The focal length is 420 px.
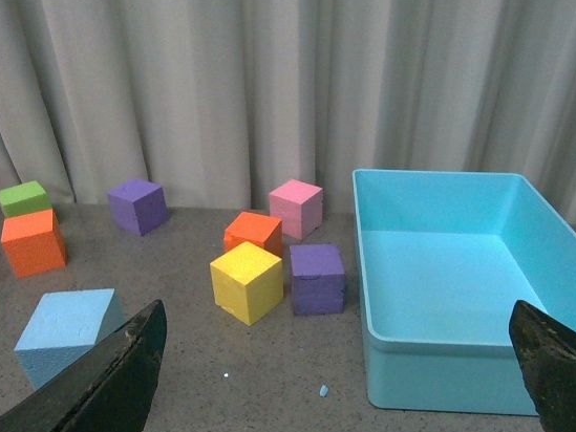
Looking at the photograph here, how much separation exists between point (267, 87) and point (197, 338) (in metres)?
0.38

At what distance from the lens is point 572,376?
0.08 metres

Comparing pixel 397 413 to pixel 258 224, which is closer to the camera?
pixel 397 413

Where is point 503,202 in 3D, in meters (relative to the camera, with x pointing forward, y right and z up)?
(0.603, 0.314, 0.019)

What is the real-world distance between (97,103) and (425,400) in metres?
0.59

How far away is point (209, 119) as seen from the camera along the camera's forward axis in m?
0.63

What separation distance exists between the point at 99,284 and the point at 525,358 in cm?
54.6

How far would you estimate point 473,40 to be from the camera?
571mm

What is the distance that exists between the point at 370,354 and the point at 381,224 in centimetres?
32.1

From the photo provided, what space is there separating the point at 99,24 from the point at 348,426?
23.09 inches

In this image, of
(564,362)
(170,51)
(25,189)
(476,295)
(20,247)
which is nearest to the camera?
(564,362)

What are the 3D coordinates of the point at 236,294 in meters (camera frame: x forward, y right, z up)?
(0.461, -0.056, -0.086)

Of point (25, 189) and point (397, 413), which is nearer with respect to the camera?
point (397, 413)

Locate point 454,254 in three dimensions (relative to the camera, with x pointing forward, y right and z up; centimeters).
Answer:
(58.5, 23.6, -5.4)

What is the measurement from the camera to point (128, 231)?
653mm

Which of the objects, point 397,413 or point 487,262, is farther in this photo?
point 487,262

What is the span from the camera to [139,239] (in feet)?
2.09

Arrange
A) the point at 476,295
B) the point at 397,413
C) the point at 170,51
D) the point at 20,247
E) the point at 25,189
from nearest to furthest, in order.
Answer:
the point at 397,413, the point at 476,295, the point at 20,247, the point at 170,51, the point at 25,189

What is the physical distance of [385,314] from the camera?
1.585ft

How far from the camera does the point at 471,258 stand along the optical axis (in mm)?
577

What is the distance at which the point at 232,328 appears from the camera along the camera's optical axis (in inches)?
18.54

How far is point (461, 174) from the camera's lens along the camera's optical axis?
23.34 inches

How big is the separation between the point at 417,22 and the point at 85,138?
529 millimetres
